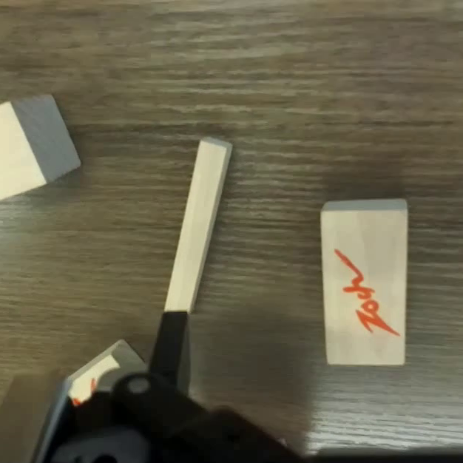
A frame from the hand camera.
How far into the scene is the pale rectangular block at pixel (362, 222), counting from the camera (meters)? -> approx. 0.178 meters
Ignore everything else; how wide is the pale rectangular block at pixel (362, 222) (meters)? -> approx. 0.028 meters
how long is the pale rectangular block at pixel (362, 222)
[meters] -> approx. 0.059 meters
